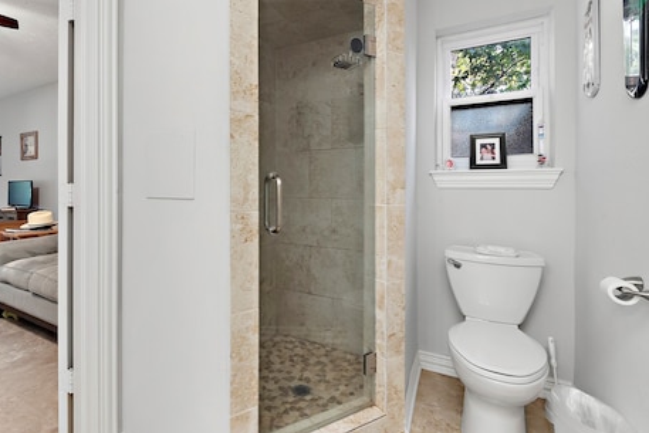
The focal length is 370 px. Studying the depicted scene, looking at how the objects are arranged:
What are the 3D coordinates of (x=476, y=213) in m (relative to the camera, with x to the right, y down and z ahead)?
(0.88, -0.03, 2.29)

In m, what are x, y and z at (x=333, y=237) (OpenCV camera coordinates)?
(0.03, 0.11, 2.09)

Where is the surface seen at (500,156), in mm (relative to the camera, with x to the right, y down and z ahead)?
(1023, -365, 2275)

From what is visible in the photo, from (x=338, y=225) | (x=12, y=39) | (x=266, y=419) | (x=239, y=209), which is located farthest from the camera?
(x=12, y=39)

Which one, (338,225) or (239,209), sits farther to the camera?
(338,225)

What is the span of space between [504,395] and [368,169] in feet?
3.46

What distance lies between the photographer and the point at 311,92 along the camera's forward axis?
2.03 metres

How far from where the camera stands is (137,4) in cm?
134

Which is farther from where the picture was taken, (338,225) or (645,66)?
(338,225)

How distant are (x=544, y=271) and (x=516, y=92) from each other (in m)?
1.04

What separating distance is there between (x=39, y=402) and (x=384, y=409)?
1.82 meters

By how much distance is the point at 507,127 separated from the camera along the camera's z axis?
2.30m

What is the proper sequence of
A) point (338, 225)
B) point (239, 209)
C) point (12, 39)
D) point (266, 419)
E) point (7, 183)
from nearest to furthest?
1. point (239, 209)
2. point (266, 419)
3. point (338, 225)
4. point (12, 39)
5. point (7, 183)

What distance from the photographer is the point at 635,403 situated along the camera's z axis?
1.39 metres

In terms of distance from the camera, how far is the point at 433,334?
2.46m

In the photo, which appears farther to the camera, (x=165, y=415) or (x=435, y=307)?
(x=435, y=307)

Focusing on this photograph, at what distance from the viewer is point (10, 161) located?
5260 millimetres

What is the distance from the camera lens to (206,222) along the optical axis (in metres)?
1.24

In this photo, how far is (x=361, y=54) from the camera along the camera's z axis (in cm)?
174

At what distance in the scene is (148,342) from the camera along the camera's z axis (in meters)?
1.40

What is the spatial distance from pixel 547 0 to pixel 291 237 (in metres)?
1.94

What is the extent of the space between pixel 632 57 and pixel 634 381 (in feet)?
3.60

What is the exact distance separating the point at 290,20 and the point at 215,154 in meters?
1.03
